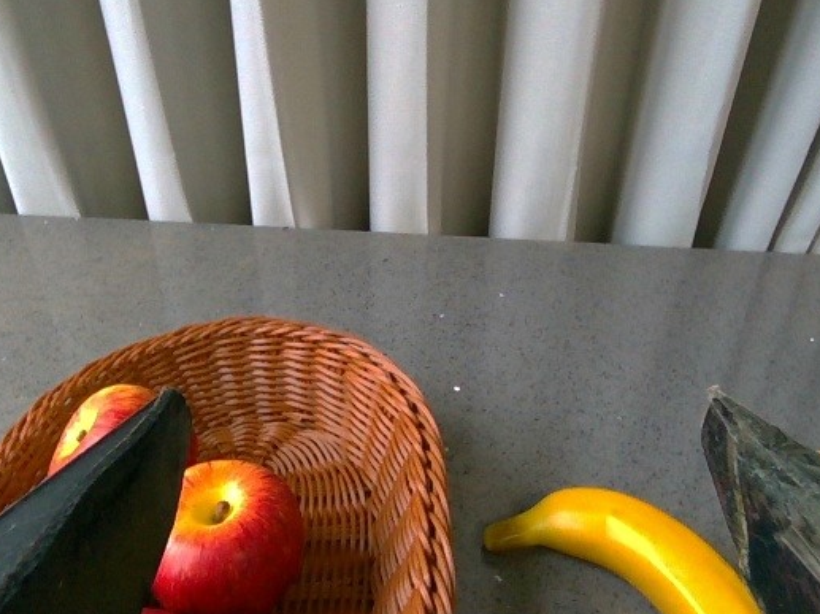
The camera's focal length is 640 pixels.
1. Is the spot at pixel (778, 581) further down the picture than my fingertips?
Yep.
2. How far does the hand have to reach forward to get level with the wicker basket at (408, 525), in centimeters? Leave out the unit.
12.7
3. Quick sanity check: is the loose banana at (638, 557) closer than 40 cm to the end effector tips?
Yep.
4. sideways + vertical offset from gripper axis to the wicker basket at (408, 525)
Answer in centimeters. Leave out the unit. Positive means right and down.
0.4, 18.6
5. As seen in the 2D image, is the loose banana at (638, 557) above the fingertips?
Nope.
